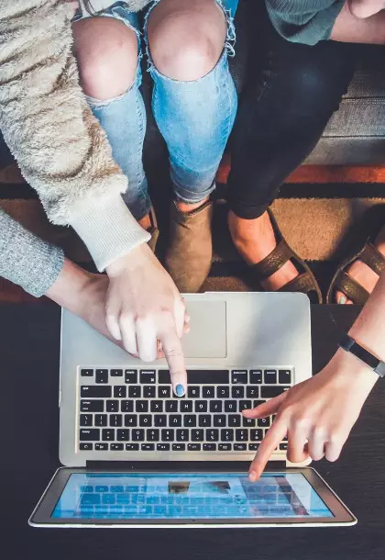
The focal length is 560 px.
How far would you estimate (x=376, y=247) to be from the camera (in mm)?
1230

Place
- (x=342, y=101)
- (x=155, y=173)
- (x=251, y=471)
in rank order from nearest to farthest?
(x=251, y=471), (x=342, y=101), (x=155, y=173)

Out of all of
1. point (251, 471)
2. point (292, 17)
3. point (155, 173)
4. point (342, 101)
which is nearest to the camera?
point (251, 471)

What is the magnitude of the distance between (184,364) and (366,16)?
57 centimetres

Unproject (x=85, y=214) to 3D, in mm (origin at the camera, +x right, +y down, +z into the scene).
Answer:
(-138, -85, 728)

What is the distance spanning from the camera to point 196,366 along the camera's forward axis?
800mm

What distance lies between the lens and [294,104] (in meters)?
0.95

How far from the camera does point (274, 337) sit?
2.63 feet

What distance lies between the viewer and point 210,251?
1.22m

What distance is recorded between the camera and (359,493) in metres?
0.77

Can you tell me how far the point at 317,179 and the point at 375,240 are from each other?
0.20m

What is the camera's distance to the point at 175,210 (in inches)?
45.4

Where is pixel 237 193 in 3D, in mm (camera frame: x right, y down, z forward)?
(90, -172, 1119)

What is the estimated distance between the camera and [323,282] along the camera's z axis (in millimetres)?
1278

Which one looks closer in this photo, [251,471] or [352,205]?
[251,471]

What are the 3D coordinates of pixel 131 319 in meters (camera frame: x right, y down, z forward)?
(-0.08, 0.05, 0.71)

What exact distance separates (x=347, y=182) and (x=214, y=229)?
34 cm

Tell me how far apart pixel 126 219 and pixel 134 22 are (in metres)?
0.37

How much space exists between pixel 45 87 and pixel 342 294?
2.46 ft

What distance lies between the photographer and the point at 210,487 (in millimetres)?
731

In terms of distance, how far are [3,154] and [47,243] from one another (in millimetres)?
273

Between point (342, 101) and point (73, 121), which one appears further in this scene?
point (342, 101)

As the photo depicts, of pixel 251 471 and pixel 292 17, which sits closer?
pixel 251 471
